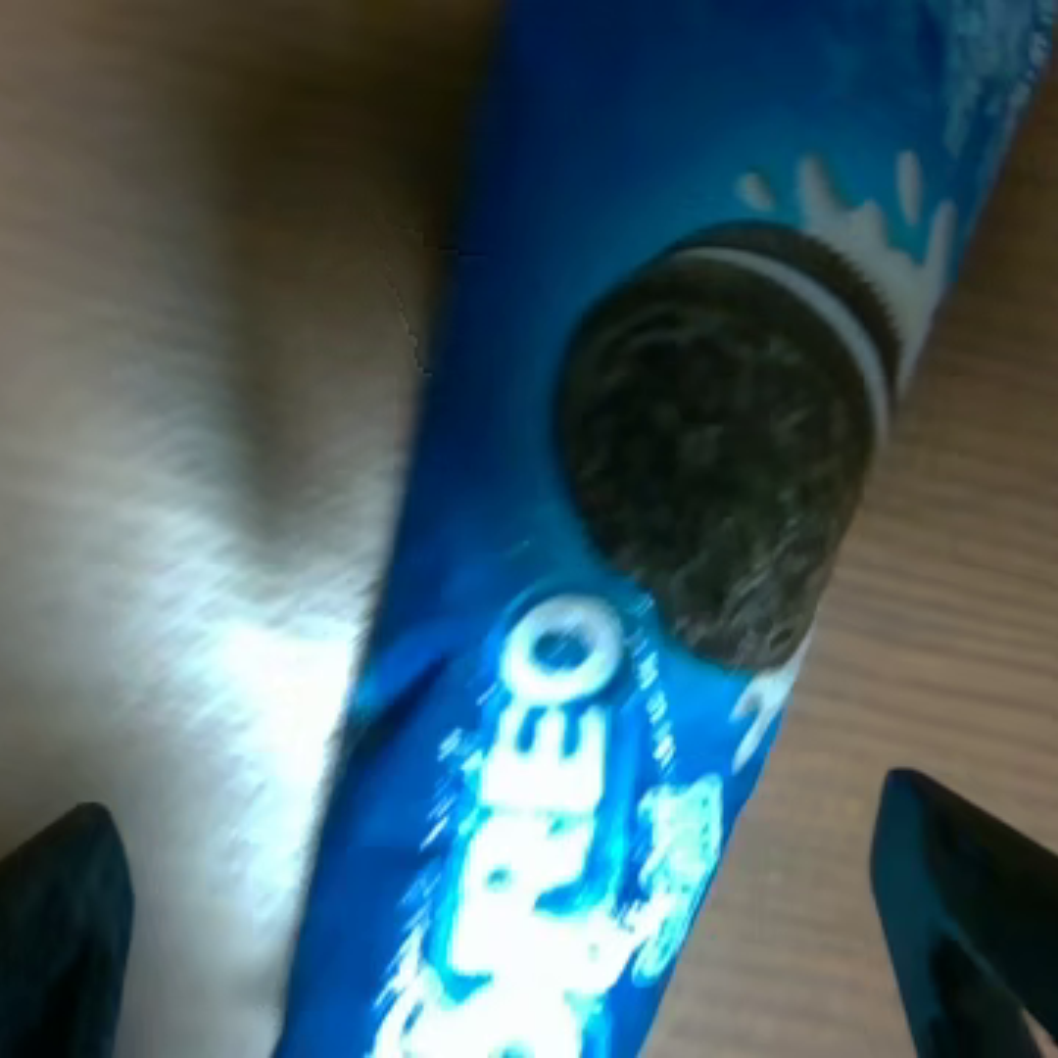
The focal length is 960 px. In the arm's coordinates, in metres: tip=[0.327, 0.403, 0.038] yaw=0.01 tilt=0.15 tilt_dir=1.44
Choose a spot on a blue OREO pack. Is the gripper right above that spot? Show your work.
Blue OREO pack: pixel (739, 148)
Spot straight below the gripper: (475, 771)
Gap right in the picture ≈ 0.025 m
Gap up in the picture ≈ 0.069 m
Picture right, in the arm's axes = (cos(yaw), sin(yaw)) = (cos(0.01), sin(0.01)) = (1.000, 0.010)
Picture up, in the arm's axes = (-sin(yaw), cos(yaw)) = (-0.010, 1.000)
Move = gap right * picture right + gap up * picture up = 0.025 * (1.000, 0.010) + 0.069 * (-0.010, 1.000) = (0.024, 0.069) m
New position = tip + move = (0.327, 0.403) + (0.024, 0.069) = (0.351, 0.472) m
Distance to move = sqrt(0.024^2 + 0.069^2) = 0.073 m
Lined up (within 0.02 m)? 0.073 >= 0.02, so no
